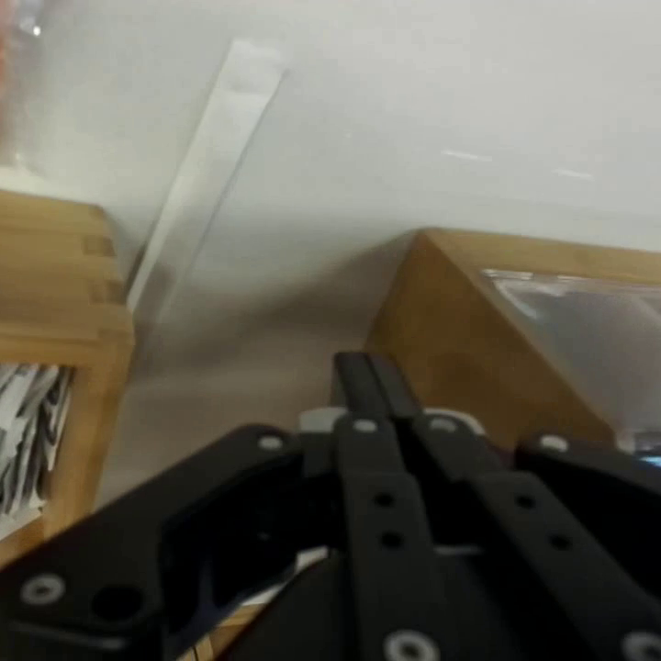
<question>Looking at the thin flat strip near (206, 180), how wide is it? Report lengths in mm.</question>
<answer>15</answer>
<question>How long is the thin flat strip near (206, 180) in actual size? Report lengths in mm.</question>
<answer>89</answer>
